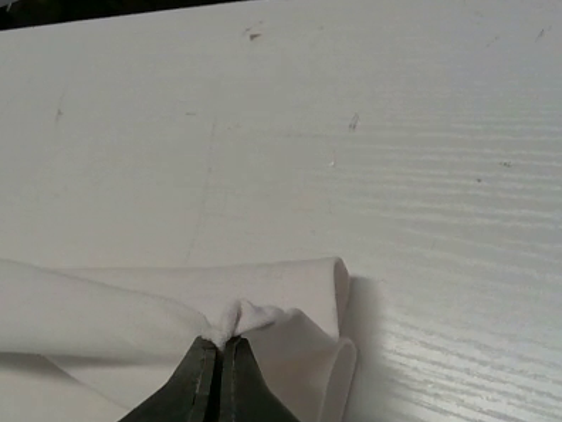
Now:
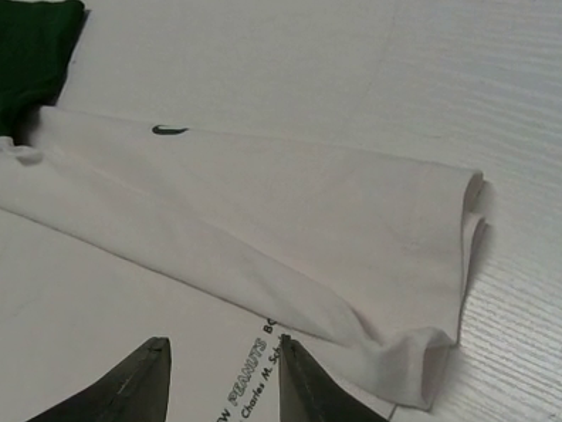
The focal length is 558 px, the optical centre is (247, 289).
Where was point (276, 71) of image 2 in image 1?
[92, 233]
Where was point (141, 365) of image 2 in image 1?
on the gripper
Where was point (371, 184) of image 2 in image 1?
hidden
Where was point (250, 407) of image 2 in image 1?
out of view
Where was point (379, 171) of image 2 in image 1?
hidden
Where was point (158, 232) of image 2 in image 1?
out of view
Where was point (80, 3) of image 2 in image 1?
out of view
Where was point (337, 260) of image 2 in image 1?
out of view
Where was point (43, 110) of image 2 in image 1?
out of view
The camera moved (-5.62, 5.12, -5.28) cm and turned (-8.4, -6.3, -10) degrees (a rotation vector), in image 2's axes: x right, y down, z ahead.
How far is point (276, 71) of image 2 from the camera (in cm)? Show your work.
Same point in image 1: (92, 233)
Lens distortion: small
Without the rotation = (92, 233) rotated by (8.4, 6.3, 10) degrees = (172, 130)
Parallax in x = 172 - 276 = -104 px
Pixels from centre = 172 - 247 = -75 px
Depth = (focal length · move right - pixels from centre · move ahead) / parallax = (558 · (-5.62) - (-75) · (-5.28)) / (-104) = (-3135.96 - 396) / (-104) = -3531.96 / (-104) = 34.0 cm
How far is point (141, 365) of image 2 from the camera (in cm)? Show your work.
Same point in image 1: it moves with the camera, so can't triangulate
Depth by eye ≈ 11.9 cm
